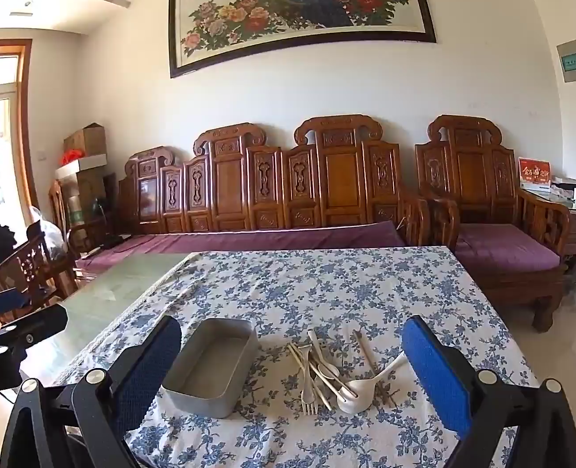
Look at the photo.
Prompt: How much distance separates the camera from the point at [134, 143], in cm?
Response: 186.3 centimeters.

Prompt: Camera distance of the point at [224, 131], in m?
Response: 1.653 meters.

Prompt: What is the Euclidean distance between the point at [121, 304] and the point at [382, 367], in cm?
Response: 74.3 centimeters.

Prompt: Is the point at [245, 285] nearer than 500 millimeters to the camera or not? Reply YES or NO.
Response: NO.

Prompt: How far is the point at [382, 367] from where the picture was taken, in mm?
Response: 419 millimeters.

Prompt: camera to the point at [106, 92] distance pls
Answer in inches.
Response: 69.9 inches.

